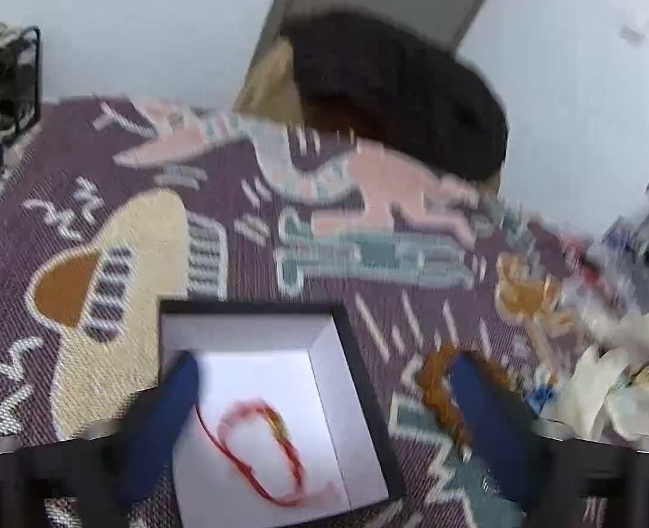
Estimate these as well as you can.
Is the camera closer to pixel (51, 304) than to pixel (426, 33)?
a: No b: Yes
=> b
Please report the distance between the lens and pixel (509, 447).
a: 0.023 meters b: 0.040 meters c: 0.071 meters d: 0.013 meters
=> c
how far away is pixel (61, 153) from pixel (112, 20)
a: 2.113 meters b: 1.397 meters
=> b
